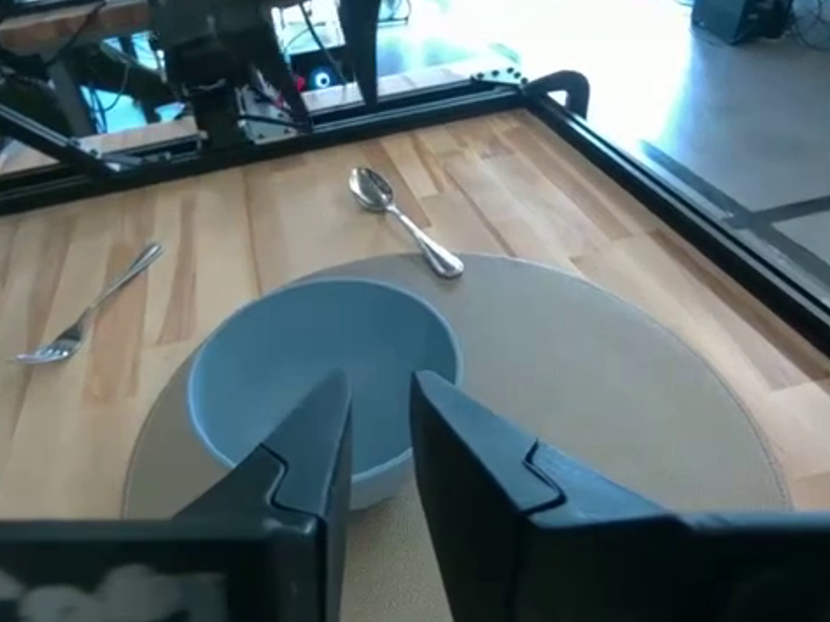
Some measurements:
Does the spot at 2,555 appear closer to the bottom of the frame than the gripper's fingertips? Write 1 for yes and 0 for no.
1

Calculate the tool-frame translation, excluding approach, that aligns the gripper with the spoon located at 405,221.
right by 51 millimetres, down by 57 millimetres

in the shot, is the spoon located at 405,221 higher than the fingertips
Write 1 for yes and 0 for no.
1

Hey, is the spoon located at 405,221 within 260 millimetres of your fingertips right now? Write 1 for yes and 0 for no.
0

